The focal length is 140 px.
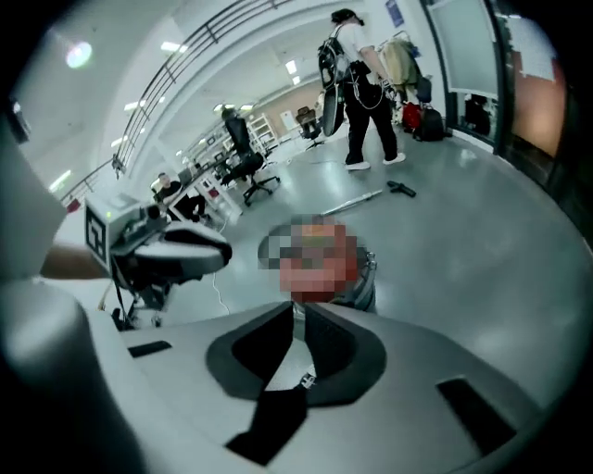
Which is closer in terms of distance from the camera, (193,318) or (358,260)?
(358,260)

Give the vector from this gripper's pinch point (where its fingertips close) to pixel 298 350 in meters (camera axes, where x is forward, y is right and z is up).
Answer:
(0.460, 0.011, -0.517)

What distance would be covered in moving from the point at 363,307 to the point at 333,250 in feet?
1.017

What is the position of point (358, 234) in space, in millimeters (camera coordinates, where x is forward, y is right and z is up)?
(876, 394, -7)

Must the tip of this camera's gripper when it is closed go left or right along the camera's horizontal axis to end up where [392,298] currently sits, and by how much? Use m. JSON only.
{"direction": "right", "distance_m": 0.448}

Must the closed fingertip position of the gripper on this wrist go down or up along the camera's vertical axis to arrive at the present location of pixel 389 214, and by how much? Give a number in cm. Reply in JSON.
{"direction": "up", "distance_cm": 18.6}

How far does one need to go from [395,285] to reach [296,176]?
187.0 centimetres

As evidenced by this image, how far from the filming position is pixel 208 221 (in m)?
2.503

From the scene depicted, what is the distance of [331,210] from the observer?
1115 millimetres

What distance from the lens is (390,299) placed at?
55.1 cm

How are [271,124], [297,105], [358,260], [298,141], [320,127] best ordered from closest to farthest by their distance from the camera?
[358,260] → [320,127] → [298,141] → [297,105] → [271,124]

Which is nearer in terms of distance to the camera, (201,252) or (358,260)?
(201,252)

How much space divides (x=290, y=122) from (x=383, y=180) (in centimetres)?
744.9

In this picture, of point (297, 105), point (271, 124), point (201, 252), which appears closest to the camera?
point (201, 252)

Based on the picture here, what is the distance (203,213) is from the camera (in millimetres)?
2467

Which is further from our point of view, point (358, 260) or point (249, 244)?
point (249, 244)

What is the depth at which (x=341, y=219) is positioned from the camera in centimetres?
102.6

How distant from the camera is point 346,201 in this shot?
113.8 cm

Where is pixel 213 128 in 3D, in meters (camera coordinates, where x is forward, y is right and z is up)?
(2.817, -2.202, 2.756)

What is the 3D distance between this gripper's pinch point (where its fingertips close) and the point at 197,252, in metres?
0.113

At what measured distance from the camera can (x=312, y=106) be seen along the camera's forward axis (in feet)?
18.059

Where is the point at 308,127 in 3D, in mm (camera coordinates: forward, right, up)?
(3102, 259, 2744)

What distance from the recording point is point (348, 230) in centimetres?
93.4

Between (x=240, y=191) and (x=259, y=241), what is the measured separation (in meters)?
2.042

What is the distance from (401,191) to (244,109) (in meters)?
7.415

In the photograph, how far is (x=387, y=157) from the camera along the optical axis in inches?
49.43

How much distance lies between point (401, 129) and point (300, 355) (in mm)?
3252
